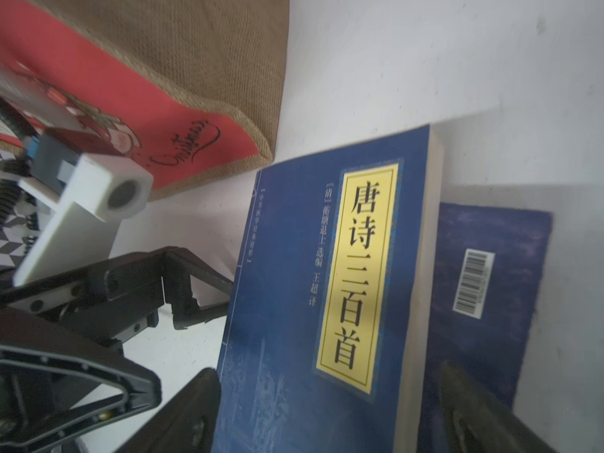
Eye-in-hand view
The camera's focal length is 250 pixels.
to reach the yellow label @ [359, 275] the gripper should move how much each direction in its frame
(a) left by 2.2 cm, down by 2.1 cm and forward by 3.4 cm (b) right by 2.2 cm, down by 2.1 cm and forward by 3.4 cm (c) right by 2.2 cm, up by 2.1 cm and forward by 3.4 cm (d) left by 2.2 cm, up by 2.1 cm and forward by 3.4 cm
c

